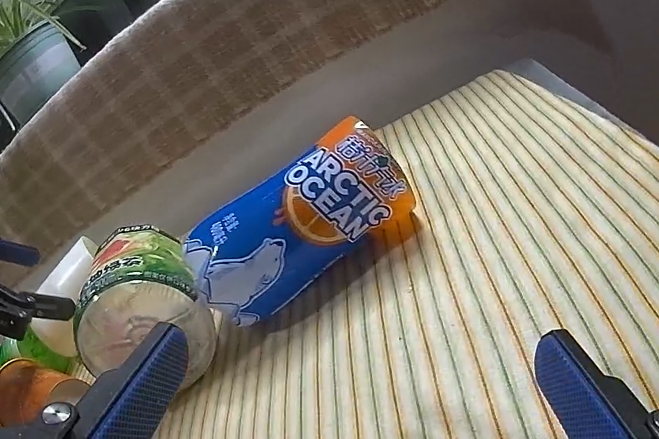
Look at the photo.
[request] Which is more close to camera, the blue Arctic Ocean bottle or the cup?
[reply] Between the blue Arctic Ocean bottle and the cup, the one that comes first in depth is the blue Arctic Ocean bottle.
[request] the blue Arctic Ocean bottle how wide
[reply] The blue Arctic Ocean bottle has a width of 58 millimetres.
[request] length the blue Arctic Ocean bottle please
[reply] The object referred to as the blue Arctic Ocean bottle is roughly 121 millimetres long.
